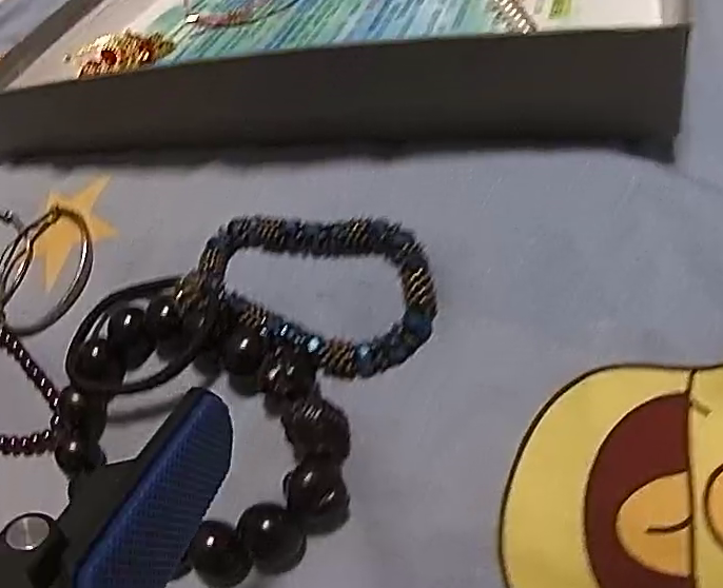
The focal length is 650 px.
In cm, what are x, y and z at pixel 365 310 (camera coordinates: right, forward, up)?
(0.1, 16.2, -0.4)

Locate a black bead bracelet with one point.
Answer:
(313, 486)

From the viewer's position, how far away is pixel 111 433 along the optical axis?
175 mm

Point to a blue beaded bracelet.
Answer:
[418, 286]

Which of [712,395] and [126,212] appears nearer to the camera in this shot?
[712,395]

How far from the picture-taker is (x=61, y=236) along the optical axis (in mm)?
226

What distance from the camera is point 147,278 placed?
0.648 feet

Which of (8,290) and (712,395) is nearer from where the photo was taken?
(712,395)

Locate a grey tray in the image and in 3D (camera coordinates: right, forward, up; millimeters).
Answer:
[336,106], at (-8, 187, 55)

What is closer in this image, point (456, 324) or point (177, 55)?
point (456, 324)

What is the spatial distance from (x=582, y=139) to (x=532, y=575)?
11.5 centimetres

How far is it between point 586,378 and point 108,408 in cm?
13.3

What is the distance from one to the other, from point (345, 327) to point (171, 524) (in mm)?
76

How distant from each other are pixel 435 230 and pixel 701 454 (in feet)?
0.283

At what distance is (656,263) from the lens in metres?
0.140

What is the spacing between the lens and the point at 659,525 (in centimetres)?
11.1

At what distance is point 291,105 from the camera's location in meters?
0.192

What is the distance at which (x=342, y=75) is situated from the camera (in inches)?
6.92

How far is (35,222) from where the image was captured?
0.236 m

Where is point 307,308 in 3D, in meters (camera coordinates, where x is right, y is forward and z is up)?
(-0.014, 0.169, -0.004)
